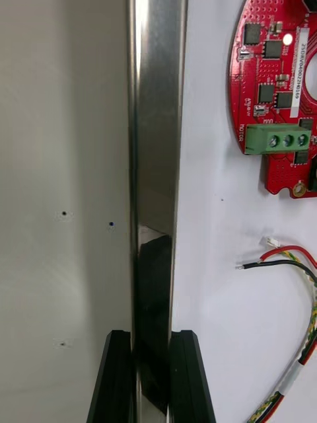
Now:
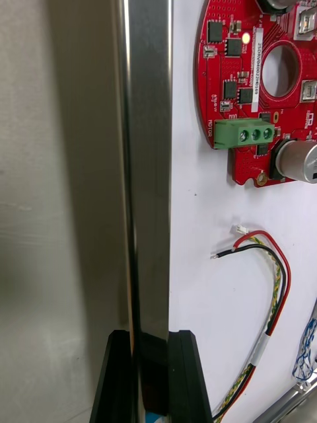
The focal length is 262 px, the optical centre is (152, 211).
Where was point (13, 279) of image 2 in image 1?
out of view
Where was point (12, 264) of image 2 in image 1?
out of view
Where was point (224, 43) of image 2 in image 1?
moved
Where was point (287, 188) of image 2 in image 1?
out of view
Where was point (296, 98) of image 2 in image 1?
out of view
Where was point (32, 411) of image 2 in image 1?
out of view
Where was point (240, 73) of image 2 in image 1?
moved
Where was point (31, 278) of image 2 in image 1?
out of view
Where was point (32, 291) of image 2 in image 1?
out of view
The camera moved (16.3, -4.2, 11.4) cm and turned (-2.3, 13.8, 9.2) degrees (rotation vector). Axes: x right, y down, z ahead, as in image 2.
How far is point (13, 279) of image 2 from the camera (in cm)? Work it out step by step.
In image 1: out of view, so can't triangulate
Estimated depth ≈ 8.1 cm
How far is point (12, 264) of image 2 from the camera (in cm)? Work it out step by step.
In image 1: out of view, so can't triangulate
Estimated depth ≈ 7.9 cm
